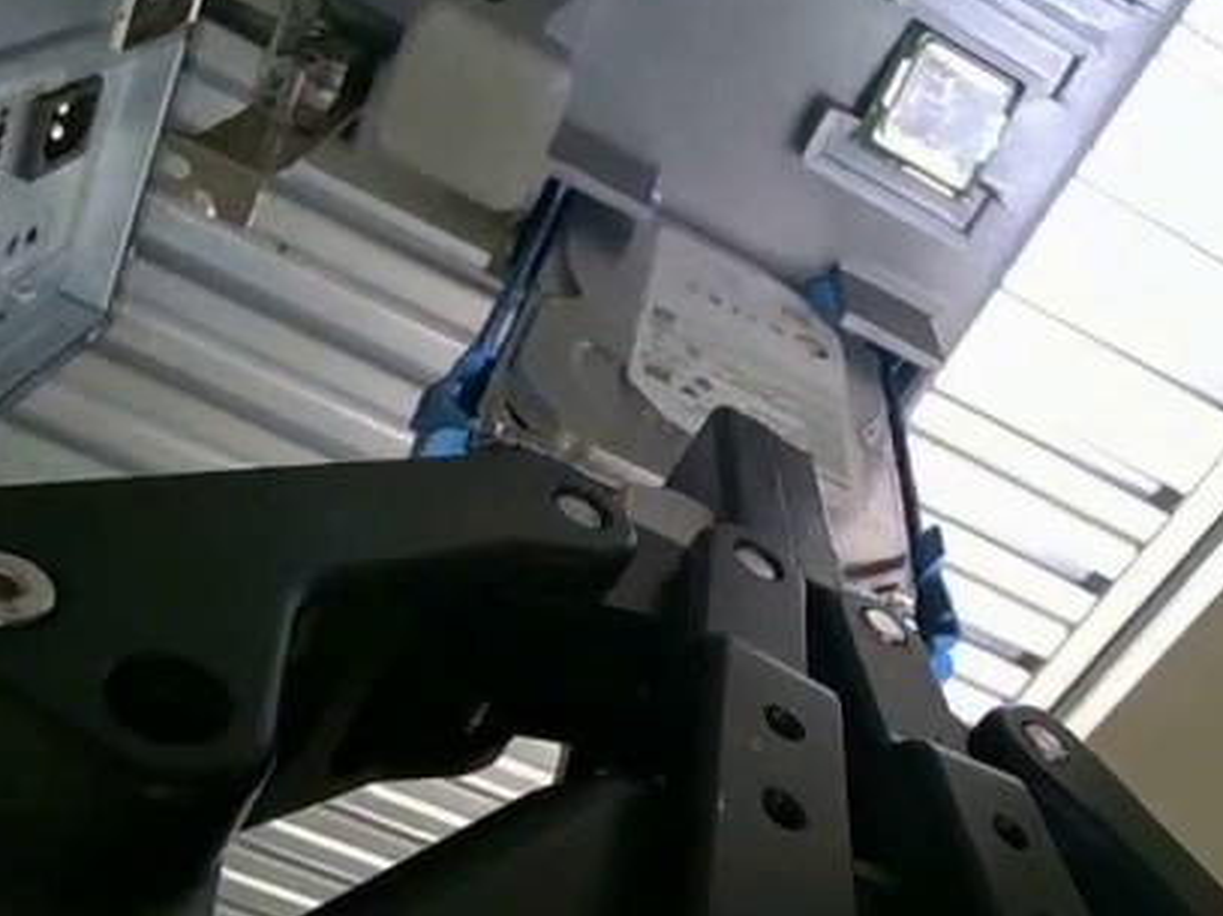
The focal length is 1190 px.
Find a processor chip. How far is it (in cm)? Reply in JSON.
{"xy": [939, 121], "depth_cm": 32.5}
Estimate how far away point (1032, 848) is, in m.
0.09
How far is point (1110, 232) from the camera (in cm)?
35.7
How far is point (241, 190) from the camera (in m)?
0.23
